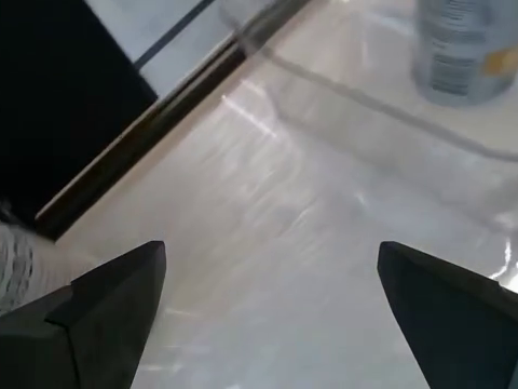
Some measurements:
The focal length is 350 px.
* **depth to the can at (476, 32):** 21.4 cm
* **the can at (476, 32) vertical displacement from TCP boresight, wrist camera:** 7.8 cm up
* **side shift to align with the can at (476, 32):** 13.3 cm to the right
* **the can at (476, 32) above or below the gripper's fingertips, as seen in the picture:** above
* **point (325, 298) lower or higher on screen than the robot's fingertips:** lower
